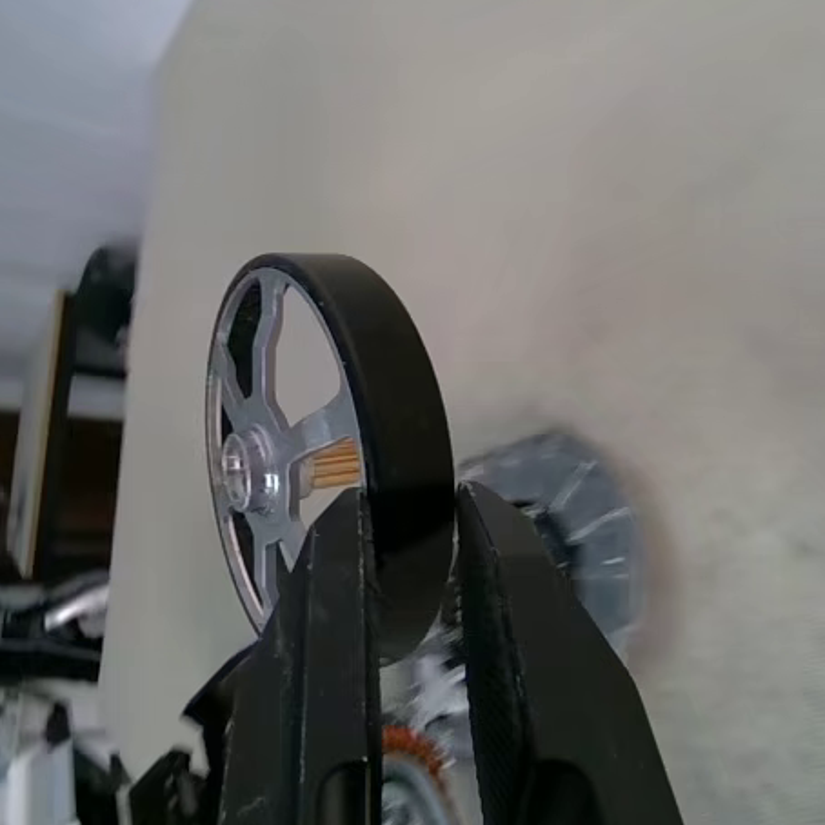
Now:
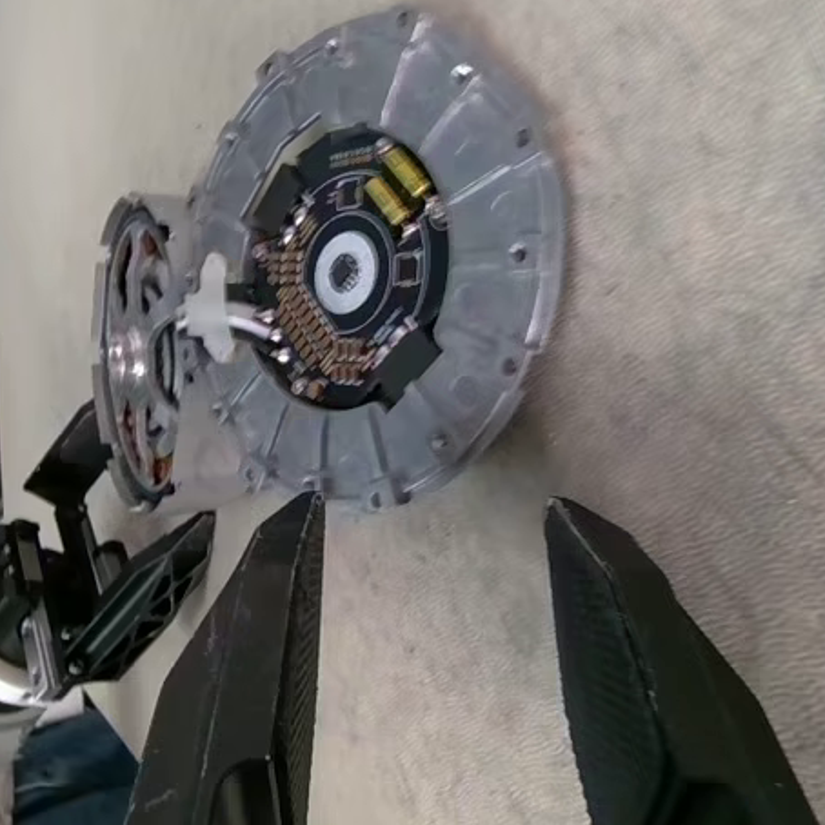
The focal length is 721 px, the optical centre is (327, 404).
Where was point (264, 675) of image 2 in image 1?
on the gripper
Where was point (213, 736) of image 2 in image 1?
on the gripper
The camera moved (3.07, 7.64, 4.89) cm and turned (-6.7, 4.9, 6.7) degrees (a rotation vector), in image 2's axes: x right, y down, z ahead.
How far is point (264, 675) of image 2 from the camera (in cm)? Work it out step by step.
Same point in image 1: it moves with the camera, so can't triangulate
Depth by eye ≈ 6.4 cm
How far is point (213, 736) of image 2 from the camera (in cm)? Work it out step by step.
Same point in image 1: it moves with the camera, so can't triangulate
Depth by eye ≈ 5.9 cm
